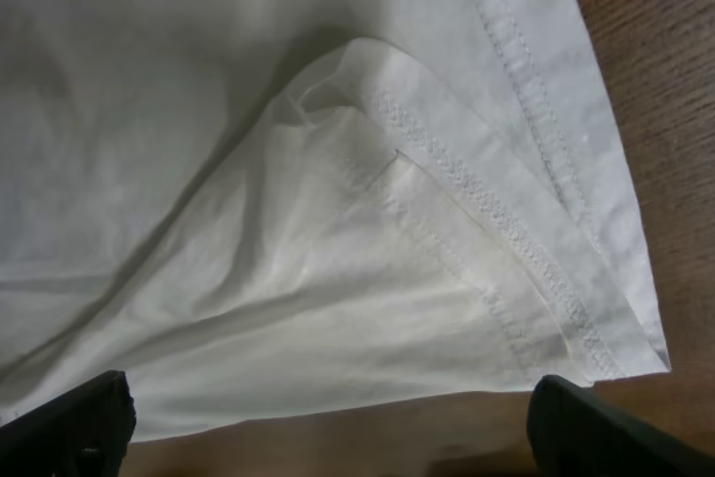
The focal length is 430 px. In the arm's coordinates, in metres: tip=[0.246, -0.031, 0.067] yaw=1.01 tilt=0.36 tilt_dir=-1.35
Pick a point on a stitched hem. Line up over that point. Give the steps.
Stitched hem: at (560, 147)
Going straight down, the gripper lands at: (387, 202)
Error right in the picture ~ 0.049 m
Error up in the picture ~ 0.029 m
Picture right, in the arm's axes = (cos(yaw), sin(yaw)) = (cos(1.01), sin(1.01)) = (0.532, 0.847)
Picture up, in the arm's axes = (-sin(yaw), cos(yaw)) = (-0.847, 0.532)
Move = error right * picture right + error up * picture up = 0.049 * (0.532, 0.847) + 0.029 * (-0.847, 0.532) = (0.002, 0.057) m
New position = tip + move = (0.246, -0.031) + (0.002, 0.057) = (0.248, 0.026) m
Length of the move = sqrt(0.002**2 + 0.057**2) = 0.057 m
Lined up already (within 0.02 m)? 0.057 >= 0.02, so no
